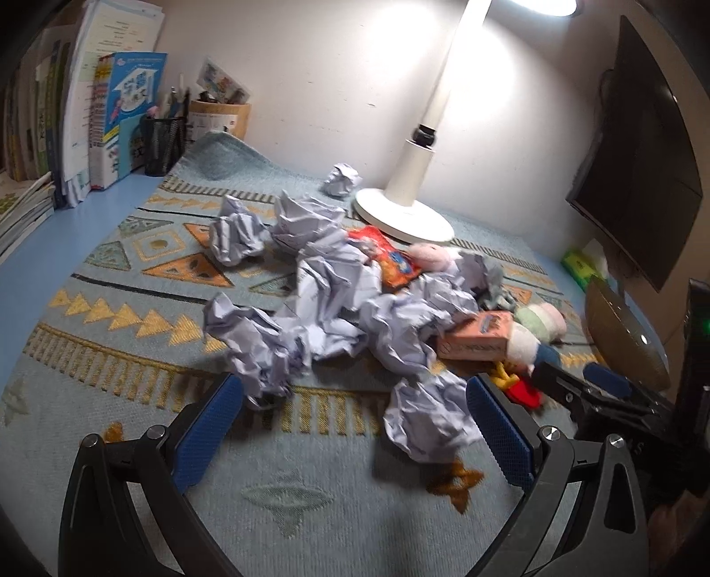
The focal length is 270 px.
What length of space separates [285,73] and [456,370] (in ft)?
1.48

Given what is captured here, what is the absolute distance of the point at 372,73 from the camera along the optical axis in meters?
0.32

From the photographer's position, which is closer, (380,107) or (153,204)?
(153,204)

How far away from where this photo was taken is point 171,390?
11.7 cm

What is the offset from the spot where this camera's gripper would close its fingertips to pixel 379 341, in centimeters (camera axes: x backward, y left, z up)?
(-2.2, -1.6, 0.9)

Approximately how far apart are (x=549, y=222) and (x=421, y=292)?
0.54 meters

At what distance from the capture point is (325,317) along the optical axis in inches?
6.74

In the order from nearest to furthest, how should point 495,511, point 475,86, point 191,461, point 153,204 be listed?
1. point 191,461
2. point 495,511
3. point 153,204
4. point 475,86

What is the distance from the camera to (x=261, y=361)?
0.378 ft

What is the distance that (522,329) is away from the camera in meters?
0.18

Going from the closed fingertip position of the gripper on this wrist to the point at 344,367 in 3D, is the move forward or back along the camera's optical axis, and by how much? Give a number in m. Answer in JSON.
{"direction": "forward", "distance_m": 0.032}

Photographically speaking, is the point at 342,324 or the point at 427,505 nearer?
the point at 427,505

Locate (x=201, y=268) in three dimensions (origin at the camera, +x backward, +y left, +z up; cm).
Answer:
(-20.0, 12.4, 2.3)

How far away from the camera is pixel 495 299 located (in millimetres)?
230

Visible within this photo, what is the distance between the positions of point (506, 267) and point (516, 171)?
0.757 feet

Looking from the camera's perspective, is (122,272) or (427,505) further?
(122,272)

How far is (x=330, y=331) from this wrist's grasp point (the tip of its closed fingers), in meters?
0.04

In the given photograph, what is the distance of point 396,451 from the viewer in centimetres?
12.6

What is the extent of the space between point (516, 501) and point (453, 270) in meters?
0.20

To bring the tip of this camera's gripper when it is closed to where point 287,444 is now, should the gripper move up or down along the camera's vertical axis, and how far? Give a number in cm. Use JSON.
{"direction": "down", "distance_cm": 3.7}

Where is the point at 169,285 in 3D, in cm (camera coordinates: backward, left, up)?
(-17.5, 13.9, 0.9)

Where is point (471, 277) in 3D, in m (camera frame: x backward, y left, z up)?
(-0.227, -0.106, 0.017)

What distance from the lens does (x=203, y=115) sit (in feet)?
0.87

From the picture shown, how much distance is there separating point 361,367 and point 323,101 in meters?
0.39

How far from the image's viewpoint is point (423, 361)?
147mm

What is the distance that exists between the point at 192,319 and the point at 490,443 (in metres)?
0.18

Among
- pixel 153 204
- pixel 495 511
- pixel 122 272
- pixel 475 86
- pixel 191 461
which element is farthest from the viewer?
pixel 475 86
